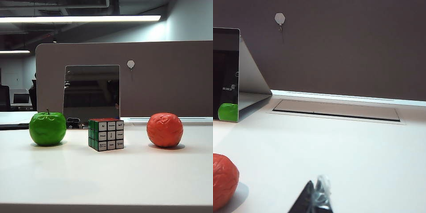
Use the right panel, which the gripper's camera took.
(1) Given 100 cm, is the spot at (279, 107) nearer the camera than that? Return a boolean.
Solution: True
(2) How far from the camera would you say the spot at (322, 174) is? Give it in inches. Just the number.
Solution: 14.1
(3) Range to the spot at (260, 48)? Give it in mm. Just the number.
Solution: 674
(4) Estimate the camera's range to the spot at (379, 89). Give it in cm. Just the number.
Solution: 66.6
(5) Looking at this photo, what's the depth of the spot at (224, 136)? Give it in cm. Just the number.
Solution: 47.2
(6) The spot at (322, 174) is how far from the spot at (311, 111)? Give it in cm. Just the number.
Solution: 27.5
